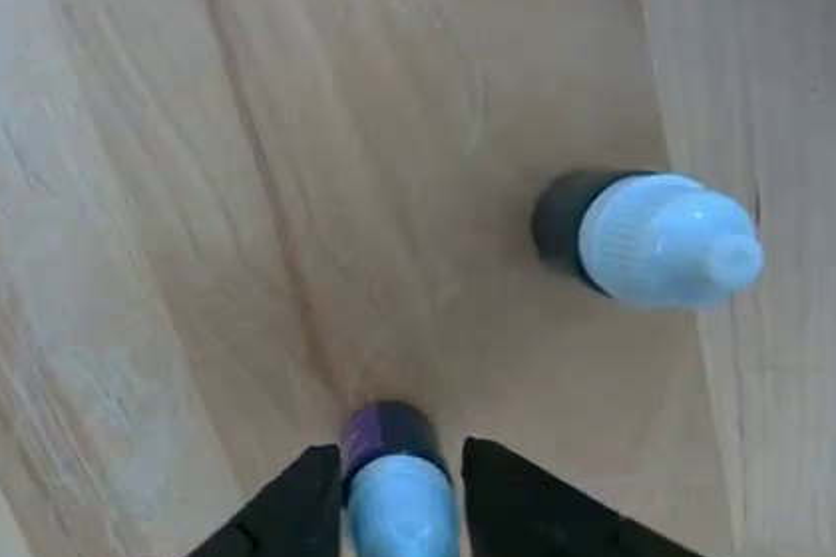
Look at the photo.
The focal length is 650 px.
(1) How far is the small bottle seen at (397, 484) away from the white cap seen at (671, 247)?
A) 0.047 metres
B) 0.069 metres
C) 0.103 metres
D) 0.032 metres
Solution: A
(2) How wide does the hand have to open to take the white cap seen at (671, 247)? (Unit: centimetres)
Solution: 1.6 centimetres
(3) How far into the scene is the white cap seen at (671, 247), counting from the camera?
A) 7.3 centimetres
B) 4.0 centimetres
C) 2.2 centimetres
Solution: A
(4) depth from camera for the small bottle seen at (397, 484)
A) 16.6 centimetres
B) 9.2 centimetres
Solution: B
